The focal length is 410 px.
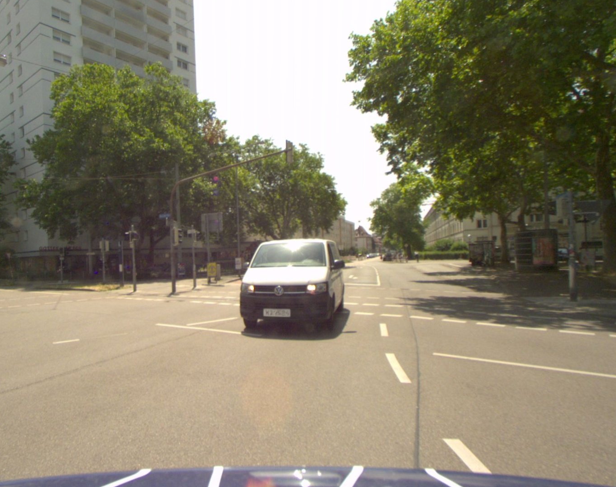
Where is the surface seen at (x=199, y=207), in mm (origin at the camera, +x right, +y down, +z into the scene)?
(-9480, -3047, 34264)

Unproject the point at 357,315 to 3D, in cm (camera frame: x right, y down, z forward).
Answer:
(125, 204, 1219)

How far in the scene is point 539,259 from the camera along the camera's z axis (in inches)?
1185

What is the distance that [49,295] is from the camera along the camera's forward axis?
19.4 meters

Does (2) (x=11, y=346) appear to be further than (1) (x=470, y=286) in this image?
No

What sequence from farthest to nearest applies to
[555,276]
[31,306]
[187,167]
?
[187,167] > [555,276] > [31,306]

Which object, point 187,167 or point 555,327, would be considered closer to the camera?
point 555,327

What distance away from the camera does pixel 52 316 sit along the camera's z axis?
1152 centimetres

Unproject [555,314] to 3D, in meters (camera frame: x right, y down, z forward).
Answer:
(6.90, 2.08, 13.74)

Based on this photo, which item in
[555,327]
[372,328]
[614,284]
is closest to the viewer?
[372,328]

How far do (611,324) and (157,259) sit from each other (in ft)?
181

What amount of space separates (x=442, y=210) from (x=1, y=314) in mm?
39772

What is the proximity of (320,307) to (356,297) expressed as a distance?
918cm

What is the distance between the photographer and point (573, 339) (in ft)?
31.0

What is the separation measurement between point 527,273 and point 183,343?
92.1 ft

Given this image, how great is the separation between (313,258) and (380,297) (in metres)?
7.94

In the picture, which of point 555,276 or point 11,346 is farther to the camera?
point 555,276

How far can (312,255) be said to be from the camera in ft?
33.2

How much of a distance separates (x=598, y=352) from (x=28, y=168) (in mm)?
57924

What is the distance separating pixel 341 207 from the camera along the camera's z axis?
58407 mm

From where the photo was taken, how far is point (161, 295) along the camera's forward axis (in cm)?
1852

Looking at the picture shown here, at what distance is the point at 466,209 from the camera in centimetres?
4651

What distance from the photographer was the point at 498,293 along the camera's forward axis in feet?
65.7
